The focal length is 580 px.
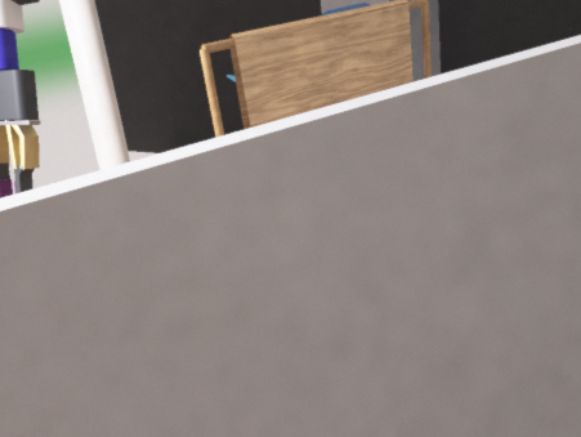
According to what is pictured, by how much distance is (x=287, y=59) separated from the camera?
0.767 m

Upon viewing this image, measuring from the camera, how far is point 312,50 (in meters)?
0.784

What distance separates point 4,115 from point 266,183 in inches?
24.08

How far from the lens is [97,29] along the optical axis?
1164 millimetres

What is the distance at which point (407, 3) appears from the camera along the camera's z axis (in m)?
0.860

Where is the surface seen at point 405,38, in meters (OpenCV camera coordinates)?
(0.166, -0.261, 0.872)

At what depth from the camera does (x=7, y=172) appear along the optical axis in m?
0.806

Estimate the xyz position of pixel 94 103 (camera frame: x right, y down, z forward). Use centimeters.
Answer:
(-40.0, -23.4, 118.0)

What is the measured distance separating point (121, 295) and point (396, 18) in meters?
0.714

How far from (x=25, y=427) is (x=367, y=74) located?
0.707 metres

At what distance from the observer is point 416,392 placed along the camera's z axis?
0.382 metres

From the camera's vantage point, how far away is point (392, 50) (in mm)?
861

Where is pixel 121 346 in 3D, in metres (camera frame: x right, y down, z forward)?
(-0.077, 0.058, 0.260)

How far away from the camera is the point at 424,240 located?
1.150ft

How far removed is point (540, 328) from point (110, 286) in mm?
330

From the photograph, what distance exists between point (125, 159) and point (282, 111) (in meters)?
0.566

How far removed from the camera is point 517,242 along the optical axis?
1.310 feet
